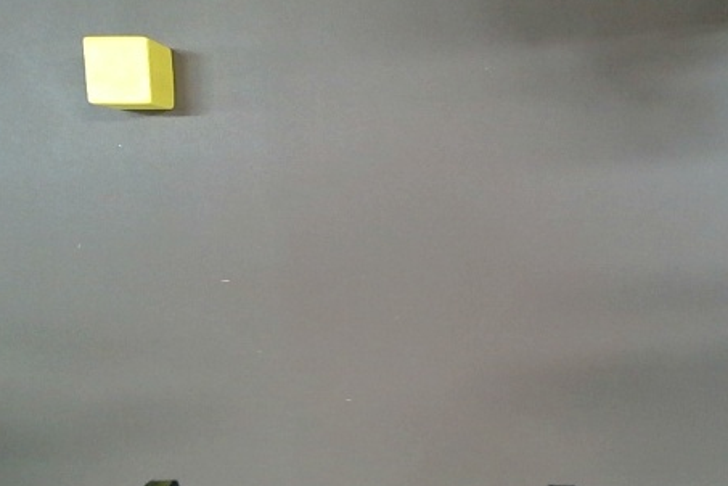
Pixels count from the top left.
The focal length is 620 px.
Would the yellow block go between two walls 200 mm apart?
A: No B: Yes
Answer: B
distance camera the yellow block
A: 465 mm B: 226 mm
Answer: A
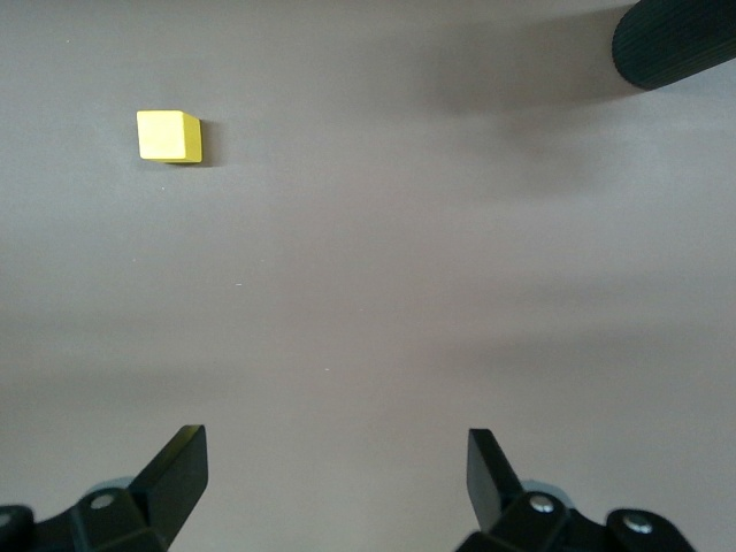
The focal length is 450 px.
distance camera the yellow block
A: 291 mm B: 182 mm C: 467 mm
Answer: C
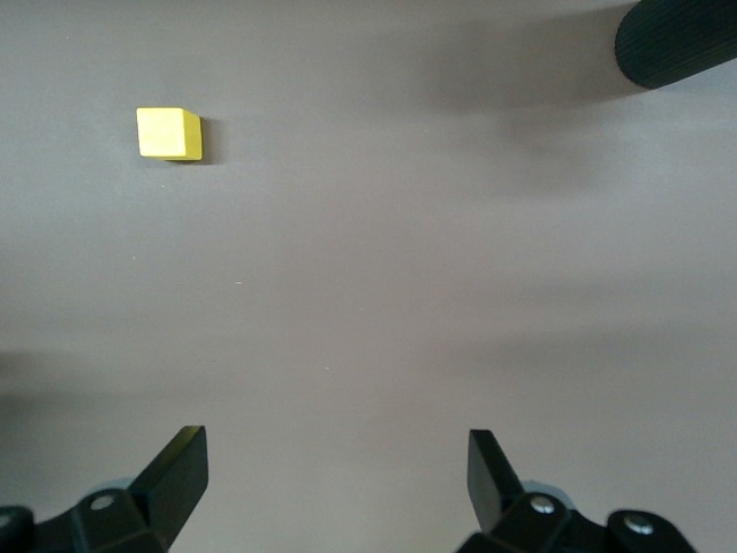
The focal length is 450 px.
distance camera the block
A: 1528 mm B: 257 mm C: 466 mm D: 843 mm
Answer: C
